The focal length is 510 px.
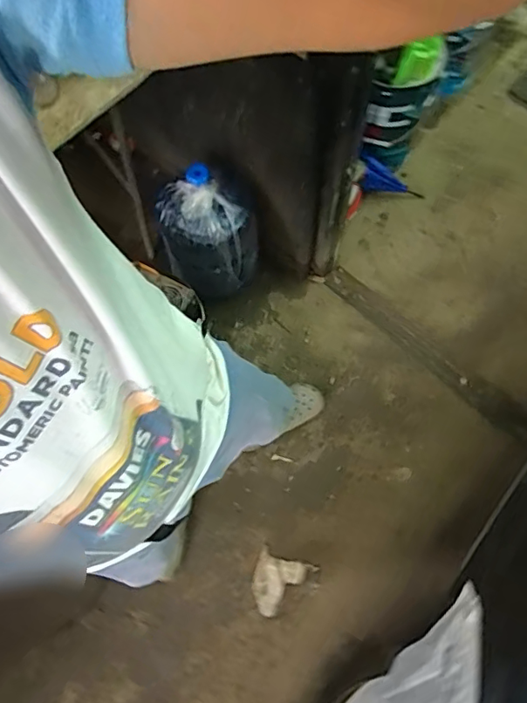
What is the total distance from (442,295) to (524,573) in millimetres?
831

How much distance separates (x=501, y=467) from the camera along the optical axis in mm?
1432

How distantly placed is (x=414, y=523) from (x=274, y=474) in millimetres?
406

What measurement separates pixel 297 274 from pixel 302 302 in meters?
0.095

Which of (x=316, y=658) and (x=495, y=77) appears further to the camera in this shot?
(x=495, y=77)

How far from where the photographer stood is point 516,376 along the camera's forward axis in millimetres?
1538

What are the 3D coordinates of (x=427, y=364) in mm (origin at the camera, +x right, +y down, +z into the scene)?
(501, 39, 1556)

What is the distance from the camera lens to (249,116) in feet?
3.874

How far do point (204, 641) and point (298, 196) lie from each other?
1.201 metres

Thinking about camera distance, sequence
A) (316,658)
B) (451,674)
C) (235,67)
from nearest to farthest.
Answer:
1. (451,674)
2. (235,67)
3. (316,658)

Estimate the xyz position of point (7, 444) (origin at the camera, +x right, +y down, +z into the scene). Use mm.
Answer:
(-144, 52, 287)

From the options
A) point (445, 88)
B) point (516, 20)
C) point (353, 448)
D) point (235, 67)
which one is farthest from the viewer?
point (516, 20)

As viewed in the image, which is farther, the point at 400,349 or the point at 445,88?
the point at 445,88

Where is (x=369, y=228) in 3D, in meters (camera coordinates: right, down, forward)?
(0.354, -0.410, 1.707)

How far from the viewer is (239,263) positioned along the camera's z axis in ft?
4.551

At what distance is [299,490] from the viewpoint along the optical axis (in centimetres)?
145.5

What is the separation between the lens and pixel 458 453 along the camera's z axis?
146.5cm

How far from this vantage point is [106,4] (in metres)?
0.167

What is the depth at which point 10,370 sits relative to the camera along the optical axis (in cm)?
26.1

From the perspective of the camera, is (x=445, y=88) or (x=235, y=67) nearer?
(x=235, y=67)

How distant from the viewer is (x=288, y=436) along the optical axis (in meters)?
1.496

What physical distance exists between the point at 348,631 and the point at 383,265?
1.082 meters

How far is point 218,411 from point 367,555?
0.901m
